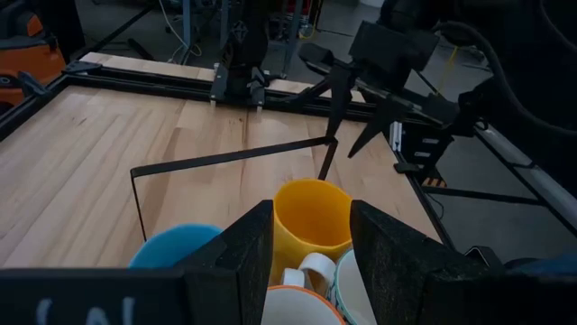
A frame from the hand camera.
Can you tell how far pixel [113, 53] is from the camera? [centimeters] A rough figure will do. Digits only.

282

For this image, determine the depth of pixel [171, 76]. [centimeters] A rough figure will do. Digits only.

73

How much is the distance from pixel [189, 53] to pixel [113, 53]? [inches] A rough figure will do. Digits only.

28

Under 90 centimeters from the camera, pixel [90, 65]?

yes

